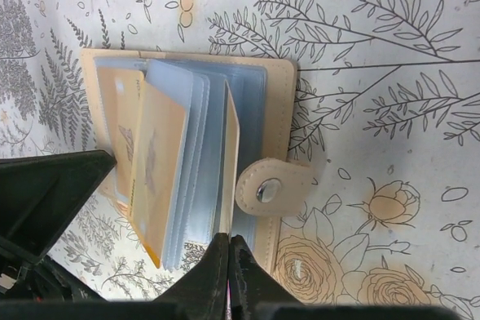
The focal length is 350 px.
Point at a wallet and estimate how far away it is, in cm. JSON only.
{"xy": [191, 110], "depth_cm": 15.9}
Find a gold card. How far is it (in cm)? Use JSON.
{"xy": [163, 113], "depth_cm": 17.8}
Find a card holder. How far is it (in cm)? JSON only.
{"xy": [270, 207], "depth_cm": 14.8}
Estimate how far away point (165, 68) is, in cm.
17.5
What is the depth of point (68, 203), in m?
0.231
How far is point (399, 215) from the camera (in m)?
0.133
